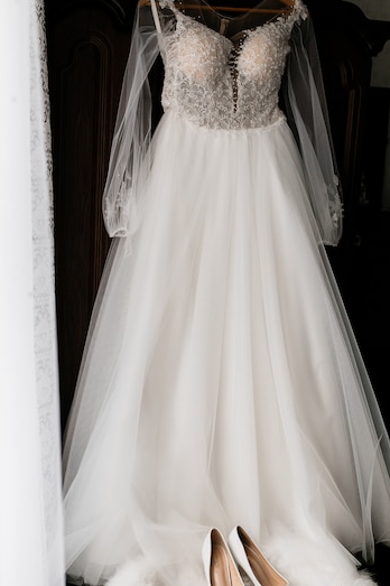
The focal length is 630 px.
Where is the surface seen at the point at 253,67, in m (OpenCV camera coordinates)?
(0.17, -0.66, 1.82)

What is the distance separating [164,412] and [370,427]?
616 millimetres

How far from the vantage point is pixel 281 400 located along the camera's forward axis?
5.85ft

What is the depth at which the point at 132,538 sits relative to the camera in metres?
1.71

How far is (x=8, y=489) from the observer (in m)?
1.16

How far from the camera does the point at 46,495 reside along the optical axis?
1.31 meters

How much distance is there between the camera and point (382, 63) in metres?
2.69

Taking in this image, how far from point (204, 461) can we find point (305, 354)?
432 mm

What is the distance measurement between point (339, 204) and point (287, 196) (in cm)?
23

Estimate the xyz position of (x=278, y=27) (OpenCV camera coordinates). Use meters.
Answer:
(0.25, -0.79, 1.84)

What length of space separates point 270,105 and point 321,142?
199 millimetres

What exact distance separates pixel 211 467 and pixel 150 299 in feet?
1.71

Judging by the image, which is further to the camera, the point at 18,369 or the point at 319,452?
the point at 319,452

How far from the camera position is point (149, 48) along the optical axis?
182 centimetres

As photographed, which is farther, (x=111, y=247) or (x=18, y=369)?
(x=111, y=247)

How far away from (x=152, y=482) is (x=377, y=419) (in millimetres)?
711

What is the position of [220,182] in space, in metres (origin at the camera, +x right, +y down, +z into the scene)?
(0.07, -0.33, 1.83)

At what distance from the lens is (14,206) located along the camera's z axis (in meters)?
1.10

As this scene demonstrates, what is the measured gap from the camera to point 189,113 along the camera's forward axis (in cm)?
184

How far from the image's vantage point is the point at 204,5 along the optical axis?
183 cm
